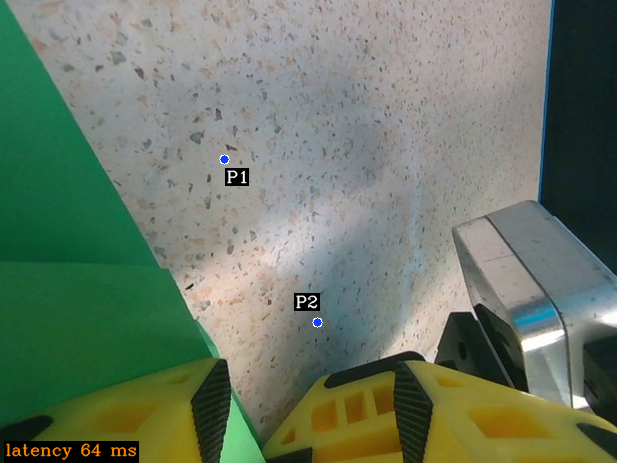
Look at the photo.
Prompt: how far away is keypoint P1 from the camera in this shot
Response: 11.5 centimeters

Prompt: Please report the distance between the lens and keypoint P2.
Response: 16.1 centimeters

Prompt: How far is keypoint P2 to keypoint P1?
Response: 8.0 centimeters

